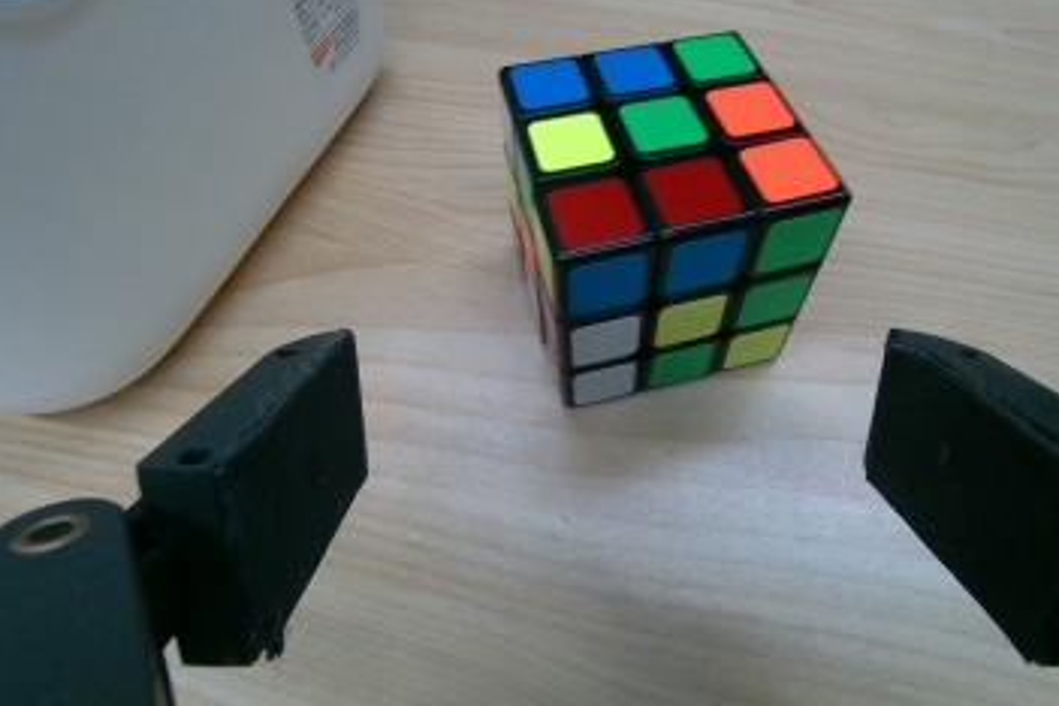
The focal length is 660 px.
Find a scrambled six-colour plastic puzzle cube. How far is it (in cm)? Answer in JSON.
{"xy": [683, 194], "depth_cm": 11.8}
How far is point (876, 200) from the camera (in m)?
0.194
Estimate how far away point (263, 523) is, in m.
0.068
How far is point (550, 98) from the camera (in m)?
0.133
